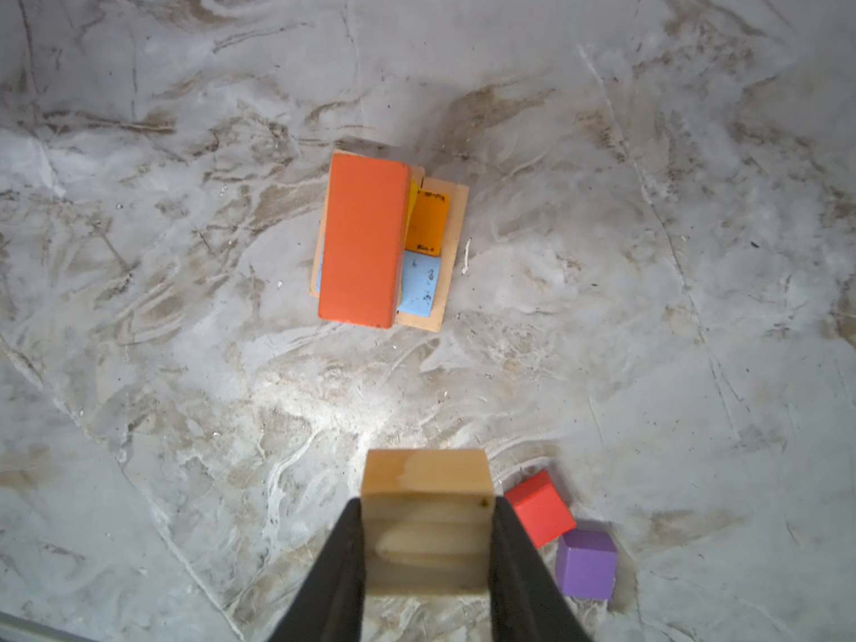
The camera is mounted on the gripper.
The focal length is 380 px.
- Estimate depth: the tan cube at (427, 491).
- 0.083 m
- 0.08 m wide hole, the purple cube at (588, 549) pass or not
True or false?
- True
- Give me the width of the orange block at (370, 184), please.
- 0.030 m
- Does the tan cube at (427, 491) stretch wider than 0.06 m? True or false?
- False
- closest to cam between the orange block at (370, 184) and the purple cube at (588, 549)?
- The orange block
